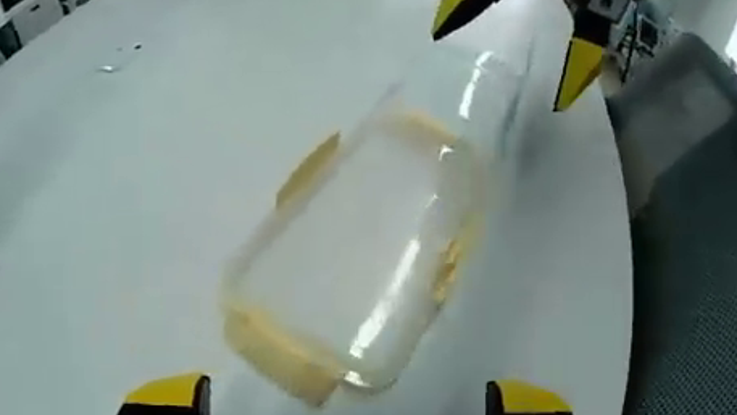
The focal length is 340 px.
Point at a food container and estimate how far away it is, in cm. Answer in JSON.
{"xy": [336, 288], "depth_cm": 18.7}
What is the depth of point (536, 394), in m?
0.089
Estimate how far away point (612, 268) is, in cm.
19.6
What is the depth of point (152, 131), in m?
0.261
